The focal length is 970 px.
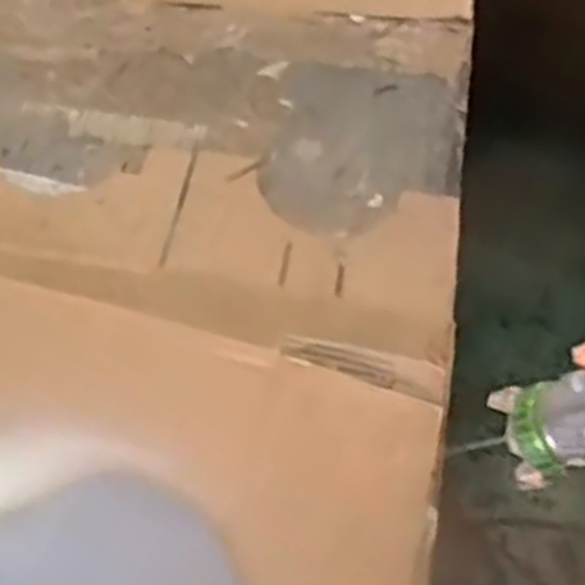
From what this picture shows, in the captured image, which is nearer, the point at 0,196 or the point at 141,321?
the point at 141,321

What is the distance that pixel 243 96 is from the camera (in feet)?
3.09

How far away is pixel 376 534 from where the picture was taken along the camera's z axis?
0.68 m

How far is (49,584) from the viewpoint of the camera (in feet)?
2.18

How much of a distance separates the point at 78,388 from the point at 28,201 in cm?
20.7

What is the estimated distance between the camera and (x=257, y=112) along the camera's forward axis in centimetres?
92.4

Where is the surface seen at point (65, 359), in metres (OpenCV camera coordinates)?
(-0.169, 0.049, 0.728)

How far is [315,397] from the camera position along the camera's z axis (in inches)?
27.99

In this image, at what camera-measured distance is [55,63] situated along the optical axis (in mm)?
963

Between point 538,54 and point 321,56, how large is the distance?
0.73m

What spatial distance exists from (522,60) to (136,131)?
0.91 m

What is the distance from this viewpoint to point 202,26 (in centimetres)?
102.1

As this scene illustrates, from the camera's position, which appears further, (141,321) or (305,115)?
(305,115)

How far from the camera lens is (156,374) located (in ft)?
2.36

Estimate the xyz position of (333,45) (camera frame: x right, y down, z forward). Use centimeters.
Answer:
(4.2, -25.4, 98.3)

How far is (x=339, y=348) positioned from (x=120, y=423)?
0.17 m

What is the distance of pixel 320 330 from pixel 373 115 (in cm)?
27.1

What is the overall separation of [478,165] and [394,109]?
32.77 inches

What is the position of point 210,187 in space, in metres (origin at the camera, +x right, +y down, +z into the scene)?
(-0.072, -0.092, 0.846)

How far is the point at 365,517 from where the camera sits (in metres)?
0.68
